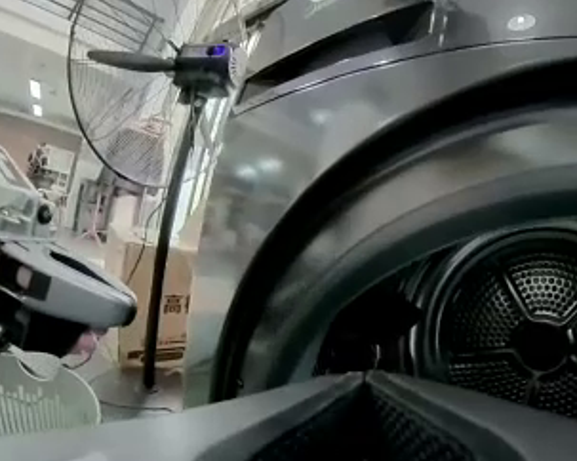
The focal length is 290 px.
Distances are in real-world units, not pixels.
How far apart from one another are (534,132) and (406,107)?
0.193 ft

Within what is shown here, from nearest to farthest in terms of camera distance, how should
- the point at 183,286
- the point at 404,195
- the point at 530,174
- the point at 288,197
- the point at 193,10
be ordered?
the point at 530,174 → the point at 404,195 → the point at 288,197 → the point at 183,286 → the point at 193,10

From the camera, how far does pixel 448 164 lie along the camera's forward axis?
0.381 feet

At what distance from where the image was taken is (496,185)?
10.1cm

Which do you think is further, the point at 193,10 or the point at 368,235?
the point at 193,10

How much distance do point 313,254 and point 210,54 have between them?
0.808 m

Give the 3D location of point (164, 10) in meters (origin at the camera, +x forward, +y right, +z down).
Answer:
(4.235, -2.246, -3.617)

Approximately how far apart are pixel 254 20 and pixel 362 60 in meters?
3.031

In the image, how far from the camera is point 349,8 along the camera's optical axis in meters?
0.174

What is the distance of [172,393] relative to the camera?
856 mm

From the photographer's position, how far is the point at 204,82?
786 mm

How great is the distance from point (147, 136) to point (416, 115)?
11.462ft

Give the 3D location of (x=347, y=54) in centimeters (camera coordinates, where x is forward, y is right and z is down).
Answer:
(16.7, 3.3, -11.3)

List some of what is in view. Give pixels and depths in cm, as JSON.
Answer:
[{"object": "steel drum", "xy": [557, 317], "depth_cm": 38.2}]

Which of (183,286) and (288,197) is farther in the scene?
(183,286)

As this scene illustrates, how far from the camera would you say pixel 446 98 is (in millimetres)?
108

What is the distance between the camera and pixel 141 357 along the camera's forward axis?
3.385ft

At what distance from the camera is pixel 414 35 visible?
0.129 metres
